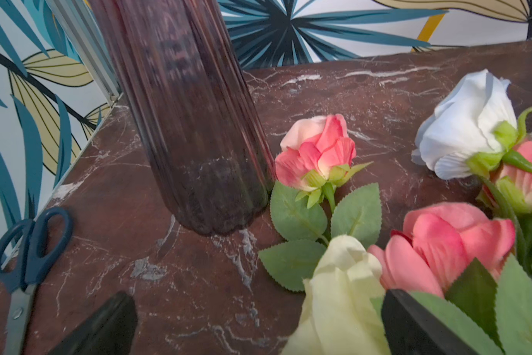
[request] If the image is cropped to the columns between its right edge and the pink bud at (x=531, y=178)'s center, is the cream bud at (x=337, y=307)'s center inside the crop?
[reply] no
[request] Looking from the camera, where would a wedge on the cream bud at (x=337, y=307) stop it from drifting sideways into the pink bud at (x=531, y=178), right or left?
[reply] right
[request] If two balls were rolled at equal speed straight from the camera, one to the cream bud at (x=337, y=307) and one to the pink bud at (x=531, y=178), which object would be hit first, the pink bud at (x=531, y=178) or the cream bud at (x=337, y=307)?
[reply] the cream bud
